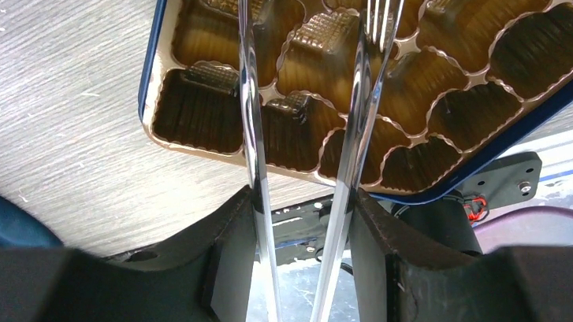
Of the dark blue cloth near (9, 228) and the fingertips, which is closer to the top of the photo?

the fingertips

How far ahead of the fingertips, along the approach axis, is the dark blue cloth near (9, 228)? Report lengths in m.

about 0.054 metres

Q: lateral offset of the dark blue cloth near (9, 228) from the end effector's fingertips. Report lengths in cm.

left 25.4 centimetres

